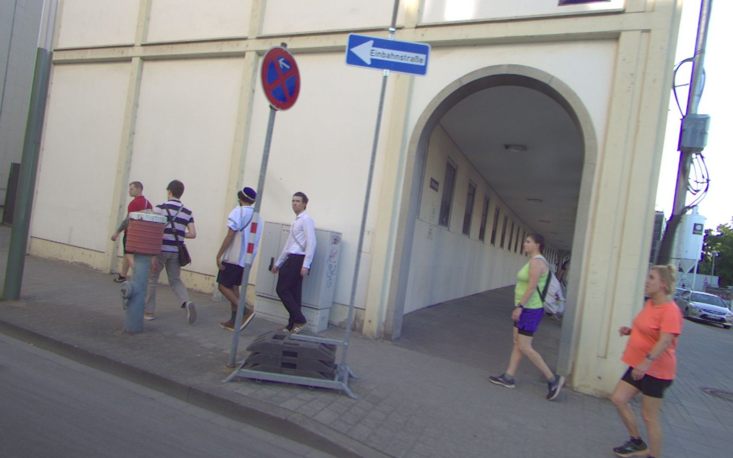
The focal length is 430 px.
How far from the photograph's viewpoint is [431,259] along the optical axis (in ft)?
31.2

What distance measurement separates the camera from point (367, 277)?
616cm

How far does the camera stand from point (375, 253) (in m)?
6.15

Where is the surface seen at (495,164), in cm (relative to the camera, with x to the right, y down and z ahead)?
(348, -167, 1162)

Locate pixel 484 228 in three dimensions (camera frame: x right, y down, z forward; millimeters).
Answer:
(4213, -17, 15369)

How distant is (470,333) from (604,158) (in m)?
3.62

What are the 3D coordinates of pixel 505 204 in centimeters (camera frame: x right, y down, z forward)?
(616, -102, 1908)

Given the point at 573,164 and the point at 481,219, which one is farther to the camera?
the point at 481,219

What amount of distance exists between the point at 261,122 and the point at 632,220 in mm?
5589

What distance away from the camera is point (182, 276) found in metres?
5.66

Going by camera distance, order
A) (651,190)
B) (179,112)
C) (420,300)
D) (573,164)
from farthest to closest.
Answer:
(573,164)
(420,300)
(179,112)
(651,190)

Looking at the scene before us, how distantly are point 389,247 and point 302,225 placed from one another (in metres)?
1.28

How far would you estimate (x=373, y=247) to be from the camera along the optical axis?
20.5 feet

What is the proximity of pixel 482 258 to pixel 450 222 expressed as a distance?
17.8 feet

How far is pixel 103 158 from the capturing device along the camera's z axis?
8.74 metres

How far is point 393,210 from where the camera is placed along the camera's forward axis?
6.11 m

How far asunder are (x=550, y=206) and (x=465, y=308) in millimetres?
9234

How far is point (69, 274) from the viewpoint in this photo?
26.0 feet

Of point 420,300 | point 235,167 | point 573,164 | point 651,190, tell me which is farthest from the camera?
point 573,164

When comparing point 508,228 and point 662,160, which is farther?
point 508,228

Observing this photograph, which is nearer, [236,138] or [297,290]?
[297,290]

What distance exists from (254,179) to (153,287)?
2431 millimetres

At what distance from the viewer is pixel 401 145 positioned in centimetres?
607
